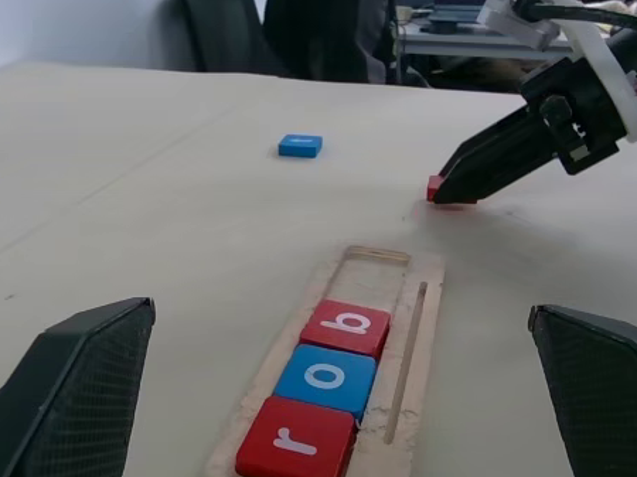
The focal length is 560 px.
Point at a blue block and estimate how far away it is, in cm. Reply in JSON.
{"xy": [330, 378], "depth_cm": 18.6}
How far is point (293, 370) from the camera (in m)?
0.190
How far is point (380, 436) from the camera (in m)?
0.171
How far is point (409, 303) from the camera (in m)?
0.238
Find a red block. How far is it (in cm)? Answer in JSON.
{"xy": [296, 446], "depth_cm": 16.1}
